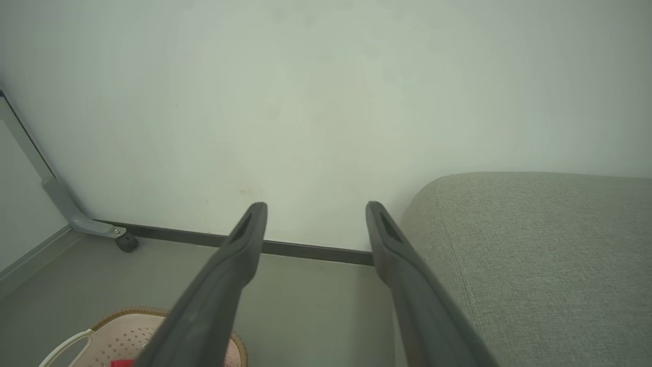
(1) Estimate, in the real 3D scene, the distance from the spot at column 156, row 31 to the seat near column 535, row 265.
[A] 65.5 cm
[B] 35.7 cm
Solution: [A]
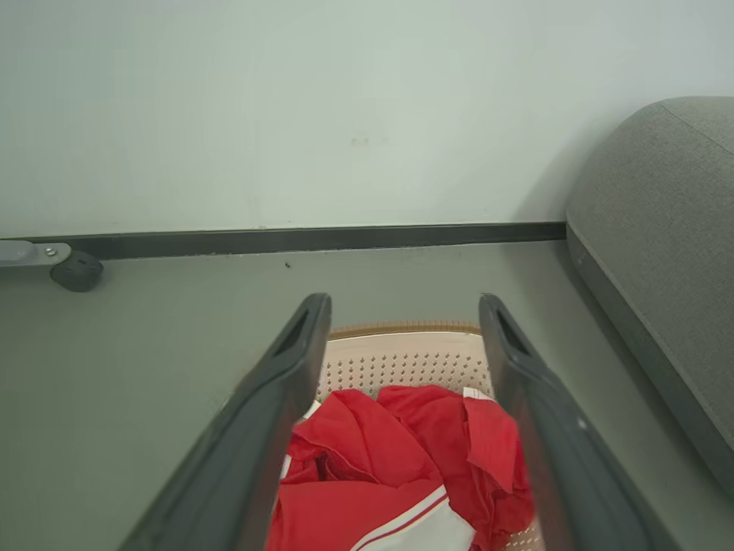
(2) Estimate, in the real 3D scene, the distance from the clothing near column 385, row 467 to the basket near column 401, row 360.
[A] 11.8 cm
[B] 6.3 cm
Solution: [A]
